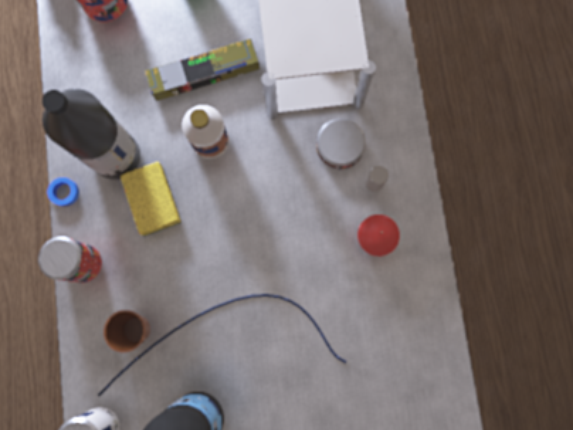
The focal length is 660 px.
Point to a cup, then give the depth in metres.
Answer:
[125,331], 1.120 metres

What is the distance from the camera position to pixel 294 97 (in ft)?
3.845

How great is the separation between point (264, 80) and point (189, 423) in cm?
50.1

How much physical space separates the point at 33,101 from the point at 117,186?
3.720ft

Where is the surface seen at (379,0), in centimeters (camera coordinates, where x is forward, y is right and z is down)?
(120.5, 17.3, -39.8)

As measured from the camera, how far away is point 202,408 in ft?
3.194

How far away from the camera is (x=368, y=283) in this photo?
44.49 inches

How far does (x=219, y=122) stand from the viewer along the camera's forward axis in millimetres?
1064

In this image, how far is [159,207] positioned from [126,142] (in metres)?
0.125

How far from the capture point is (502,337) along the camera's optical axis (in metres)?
1.991

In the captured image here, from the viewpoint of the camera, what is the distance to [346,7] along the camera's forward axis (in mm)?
1012

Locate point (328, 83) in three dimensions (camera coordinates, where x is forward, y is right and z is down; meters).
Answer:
(1.175, 0.075, -0.238)

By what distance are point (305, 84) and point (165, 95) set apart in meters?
0.252

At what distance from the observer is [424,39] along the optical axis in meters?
2.131

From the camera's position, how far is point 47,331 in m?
2.011
